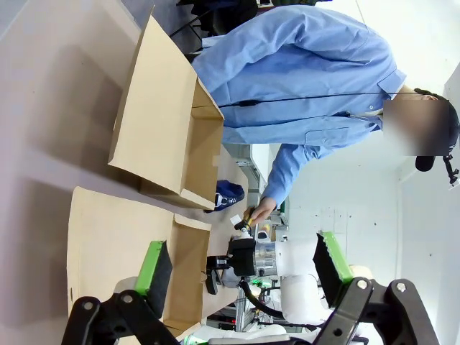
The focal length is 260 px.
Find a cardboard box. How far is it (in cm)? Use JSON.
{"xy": [167, 140], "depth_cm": 39.5}
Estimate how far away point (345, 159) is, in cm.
393.7
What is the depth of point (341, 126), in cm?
73.8
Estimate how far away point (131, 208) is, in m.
0.320
